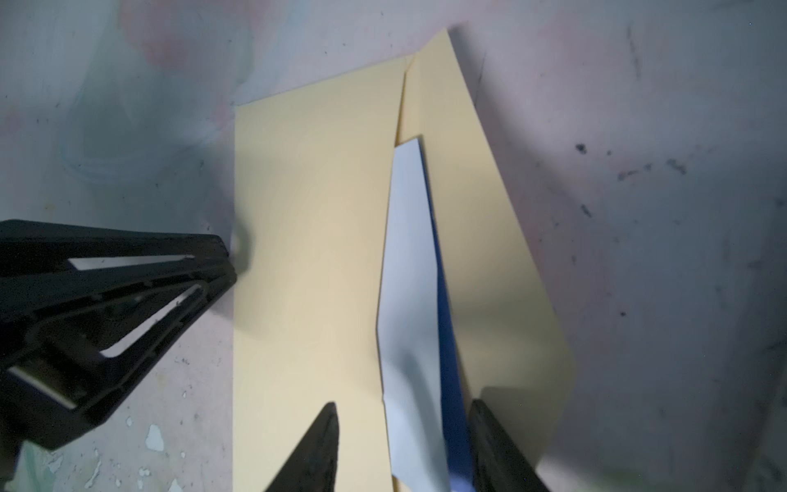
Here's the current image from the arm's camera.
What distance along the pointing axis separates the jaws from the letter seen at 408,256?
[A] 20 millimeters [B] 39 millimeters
[B]
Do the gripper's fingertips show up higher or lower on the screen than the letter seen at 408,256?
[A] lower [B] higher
[A]
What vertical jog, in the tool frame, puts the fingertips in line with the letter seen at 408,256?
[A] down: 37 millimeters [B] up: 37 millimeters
[B]
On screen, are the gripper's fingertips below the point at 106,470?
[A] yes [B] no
[B]
